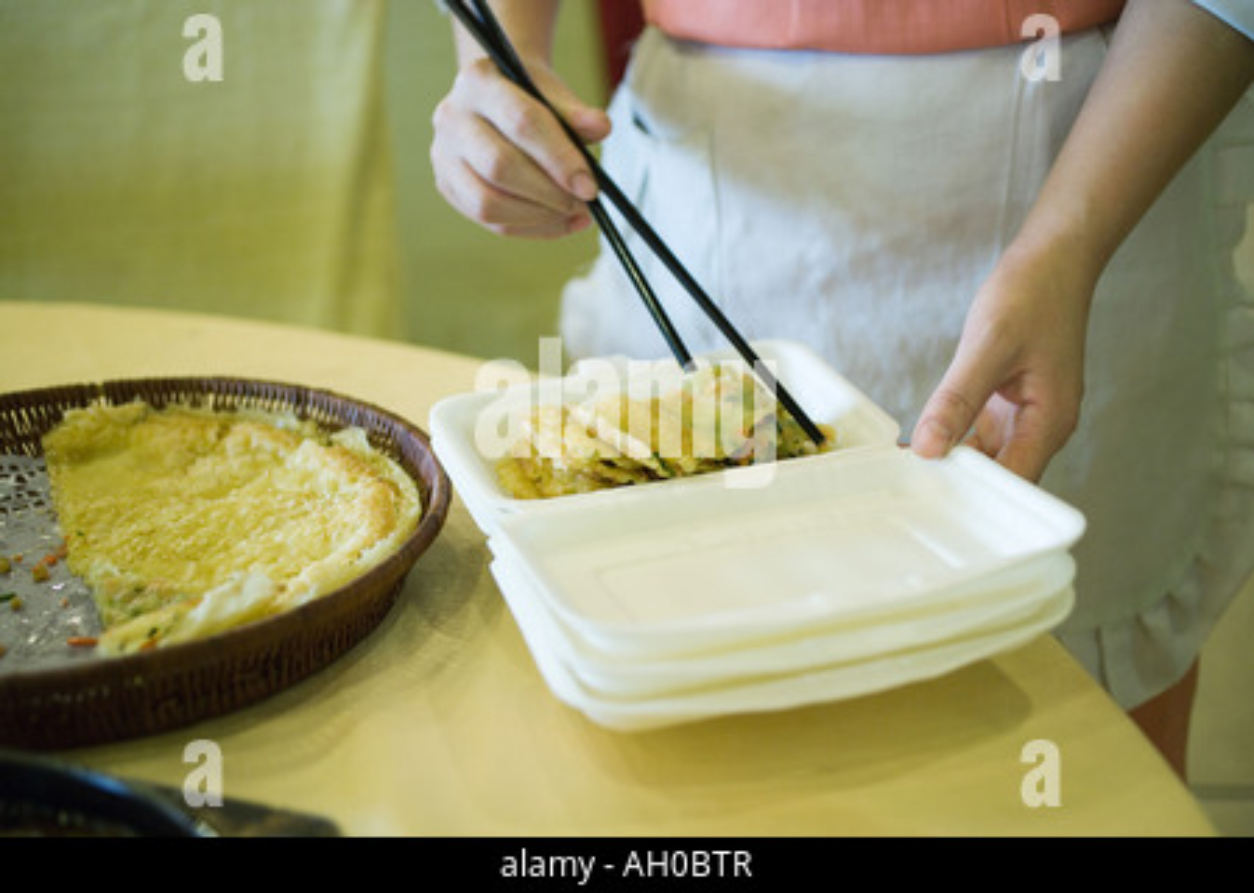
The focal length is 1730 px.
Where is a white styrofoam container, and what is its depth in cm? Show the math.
Position in the image: (761, 565)
Endpoints: (498, 559), (1073, 565)
Span in the image = sqrt((1073 - 498)^2 + (565 - 559)^2) = 575 px
Physical span: about 19.3 cm
Depth = focal length * physical span / span in the image = 1730 * 19.3 / 575 = 58.1 cm
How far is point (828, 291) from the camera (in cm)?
86.6
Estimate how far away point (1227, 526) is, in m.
0.868
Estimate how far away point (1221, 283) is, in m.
0.847
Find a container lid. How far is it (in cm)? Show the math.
Position in the image: (783, 548)
Endpoints: (498, 553), (1079, 514)
Span in the image = sqrt((1079 - 498)^2 + (553 - 514)^2) = 582 px
Physical span: about 20.1 cm
Depth = focal length * physical span / span in the image = 1730 * 20.1 / 582 = 59.7 cm
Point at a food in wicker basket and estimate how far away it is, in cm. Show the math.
Position in the image: (216, 514)
Endpoints: (60, 517), (420, 512)
Span in the image = sqrt((420 - 60)^2 + (517 - 512)^2) = 360 px
Physical span: about 14.1 cm
Depth = focal length * physical span / span in the image = 1730 * 14.1 / 360 = 67.8 cm
